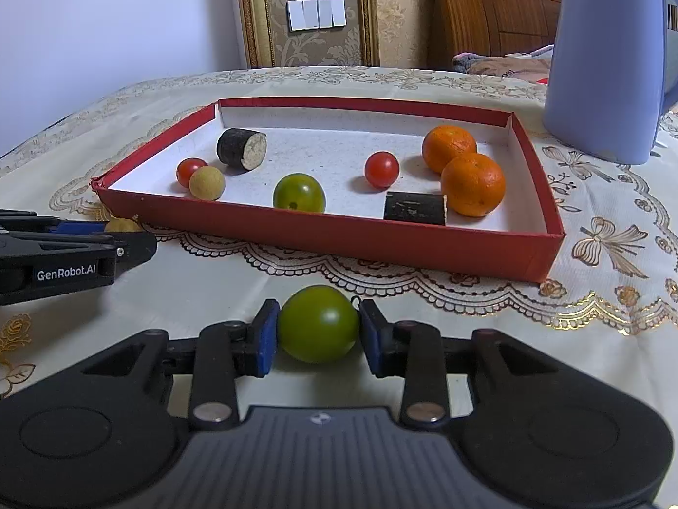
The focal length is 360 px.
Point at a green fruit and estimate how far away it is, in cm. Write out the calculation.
Location: (317, 323)
Edge pixels: (318, 285), (318, 362)
Apparent span = 362 - 285 = 77 px
Actual span: about 2.9 cm
Distance from the camera = focal length * actual span / apparent span = 360 * 2.9 / 77 = 13.6 cm
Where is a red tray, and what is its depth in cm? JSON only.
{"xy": [325, 138], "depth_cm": 34.8}
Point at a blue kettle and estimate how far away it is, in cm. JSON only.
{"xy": [606, 96], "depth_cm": 26.5}
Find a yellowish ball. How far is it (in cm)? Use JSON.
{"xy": [206, 184], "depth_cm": 25.9}
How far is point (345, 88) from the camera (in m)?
0.495
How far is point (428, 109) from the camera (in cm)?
32.2
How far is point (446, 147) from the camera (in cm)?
25.2
